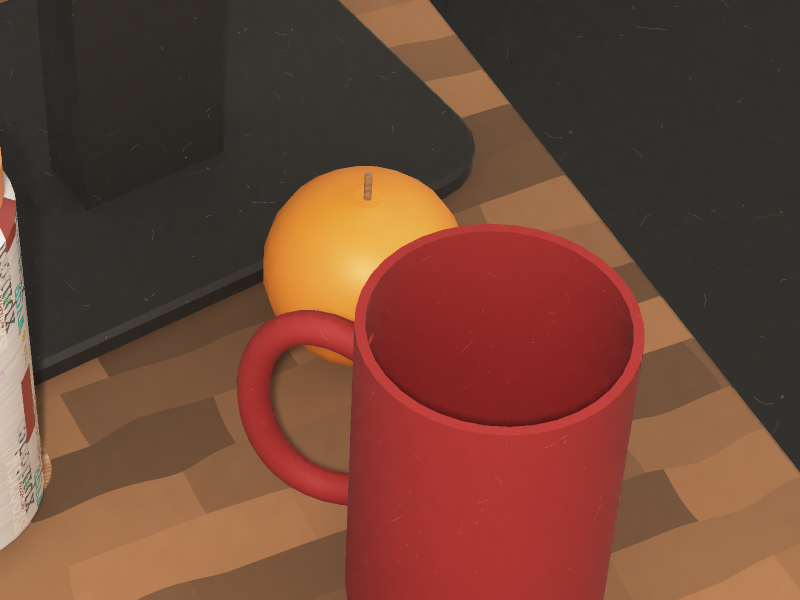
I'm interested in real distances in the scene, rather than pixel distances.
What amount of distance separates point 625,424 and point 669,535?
10.5 cm

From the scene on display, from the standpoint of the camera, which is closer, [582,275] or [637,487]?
[582,275]

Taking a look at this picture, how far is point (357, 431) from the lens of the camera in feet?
2.259

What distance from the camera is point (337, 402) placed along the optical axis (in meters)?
0.804

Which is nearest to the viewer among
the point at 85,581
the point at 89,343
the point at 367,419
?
the point at 367,419

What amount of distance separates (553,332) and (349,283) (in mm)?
80

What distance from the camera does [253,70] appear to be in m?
0.900

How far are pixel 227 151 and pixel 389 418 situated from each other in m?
0.231

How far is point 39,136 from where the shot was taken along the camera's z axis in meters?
0.871

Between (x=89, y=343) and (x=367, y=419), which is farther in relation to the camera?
(x=89, y=343)

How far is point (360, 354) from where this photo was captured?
2.185 ft

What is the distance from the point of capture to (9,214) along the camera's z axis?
0.679m

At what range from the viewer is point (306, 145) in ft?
2.864

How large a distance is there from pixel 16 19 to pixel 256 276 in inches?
6.17

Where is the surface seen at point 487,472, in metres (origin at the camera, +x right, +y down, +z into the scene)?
(0.023, 0.046, 0.658)

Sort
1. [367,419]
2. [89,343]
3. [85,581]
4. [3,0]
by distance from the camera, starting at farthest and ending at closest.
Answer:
[3,0], [89,343], [85,581], [367,419]

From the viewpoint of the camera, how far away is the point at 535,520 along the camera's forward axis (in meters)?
0.675

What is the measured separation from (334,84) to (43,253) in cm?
13.2

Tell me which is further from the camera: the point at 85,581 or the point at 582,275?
the point at 85,581

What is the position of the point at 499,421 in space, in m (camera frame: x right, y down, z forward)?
(0.030, 0.037, 0.758)

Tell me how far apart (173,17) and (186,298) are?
0.304 feet

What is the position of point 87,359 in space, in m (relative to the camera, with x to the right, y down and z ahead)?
(-0.102, 0.019, 0.807)

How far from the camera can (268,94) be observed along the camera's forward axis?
0.891 meters
